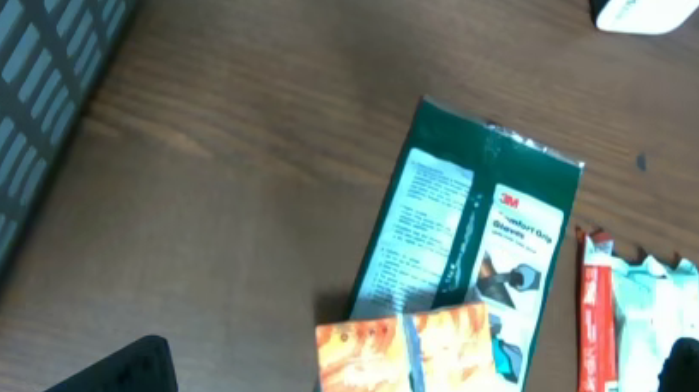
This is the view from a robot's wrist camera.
Query: Should the green packet seen at 471,221 go down or up in the frame in order to reach the red stick packet seen at 598,386?
Result: Down
Query: Which way, left or right, should the red stick packet seen at 598,386 be dragged across the image to reach the green packet seen at 471,221?
Result: Left
